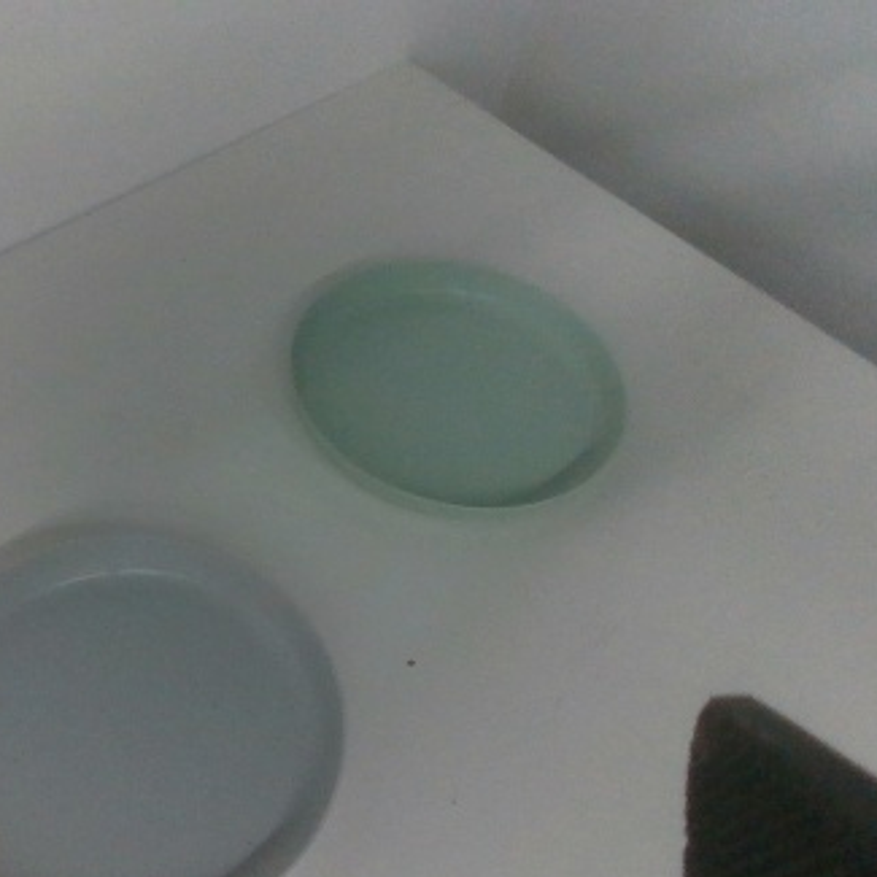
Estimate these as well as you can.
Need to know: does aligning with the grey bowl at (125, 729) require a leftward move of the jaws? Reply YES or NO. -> YES
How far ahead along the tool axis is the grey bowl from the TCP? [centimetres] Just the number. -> 35.1
